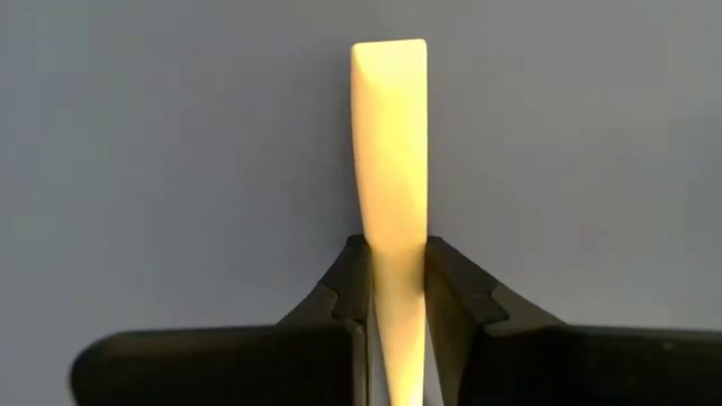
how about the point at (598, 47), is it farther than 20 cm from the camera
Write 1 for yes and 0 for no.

0

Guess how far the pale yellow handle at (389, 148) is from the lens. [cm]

8.5 cm.

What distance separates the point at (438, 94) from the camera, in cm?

10.1 cm.

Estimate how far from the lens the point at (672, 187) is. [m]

0.115 m.

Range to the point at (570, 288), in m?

0.119 m.

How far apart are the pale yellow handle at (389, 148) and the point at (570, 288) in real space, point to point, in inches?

3.2 in.

